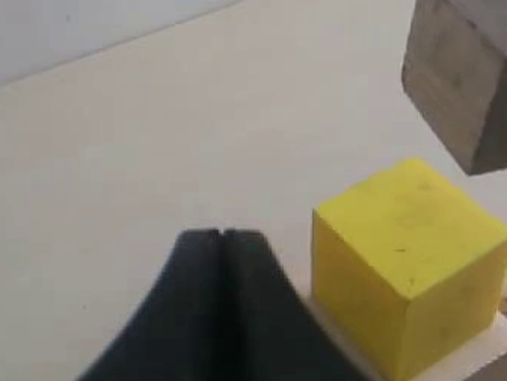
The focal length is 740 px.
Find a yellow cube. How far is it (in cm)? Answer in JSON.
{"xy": [409, 257], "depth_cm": 30.1}
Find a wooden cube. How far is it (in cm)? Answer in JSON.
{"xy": [492, 79], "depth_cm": 21.5}
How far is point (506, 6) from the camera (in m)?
0.23
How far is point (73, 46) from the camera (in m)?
0.67
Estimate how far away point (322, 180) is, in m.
0.53
